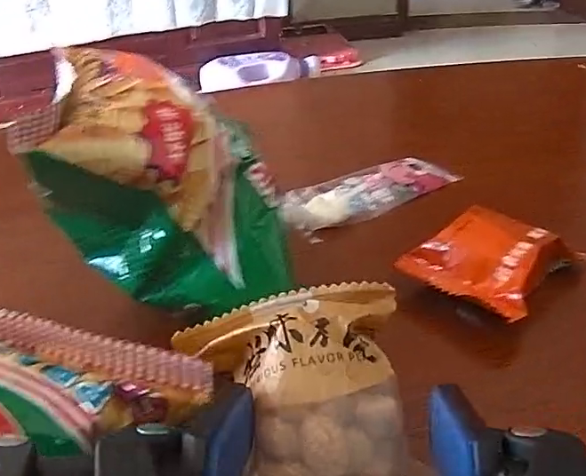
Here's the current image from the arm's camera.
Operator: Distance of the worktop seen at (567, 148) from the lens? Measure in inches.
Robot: Roughly 14 in.
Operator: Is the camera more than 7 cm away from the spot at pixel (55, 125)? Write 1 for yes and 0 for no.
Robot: 1
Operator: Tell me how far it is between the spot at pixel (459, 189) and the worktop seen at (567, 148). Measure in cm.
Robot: Roughly 9 cm.
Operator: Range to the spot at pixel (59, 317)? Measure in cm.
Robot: Roughly 25 cm.
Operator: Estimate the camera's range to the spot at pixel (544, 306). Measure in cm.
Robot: Roughly 24 cm.
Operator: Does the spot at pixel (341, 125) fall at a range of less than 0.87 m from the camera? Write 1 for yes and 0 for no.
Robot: 1
